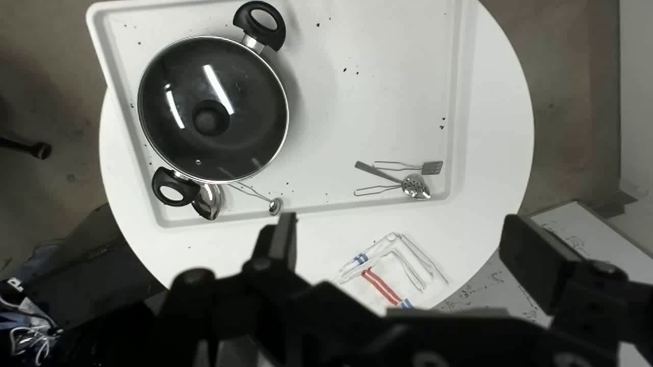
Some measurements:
Which object, the surface at (47, 180) or the surface at (93, 351), has more distance to the camera? Use a full sentence. Answer: Between the surface at (47, 180) and the surface at (93, 351), the greater distance from the camera belongs to the surface at (47, 180).
Which object, the surface at (165, 208) or the surface at (30, 294), has more distance to the camera? Use a full sentence. Answer: Between the surface at (165, 208) and the surface at (30, 294), the greater distance from the camera belongs to the surface at (30, 294).
Which object, the surface at (549, 40) or the surface at (510, 81), has more distance to the camera? Use a full sentence. Answer: Between the surface at (549, 40) and the surface at (510, 81), the greater distance from the camera belongs to the surface at (549, 40).
need distance the surface at (165, 208) to the surface at (393, 181)
Use centimeters. Use a full sentence. Answer: From the surface at (165, 208) to the surface at (393, 181) it is 48.8 cm.
What distance separates the surface at (393, 181) from the camera? Use centimeters. Tell me briefly. Answer: The surface at (393, 181) sits 79.5 cm from the camera.
Straight-line distance, the surface at (47, 180) to the surface at (549, 40)? Use centimeters. Use a full sentence. Answer: The estimated distance from the surface at (549, 40) to the surface at (47, 180) is 208.5 cm.
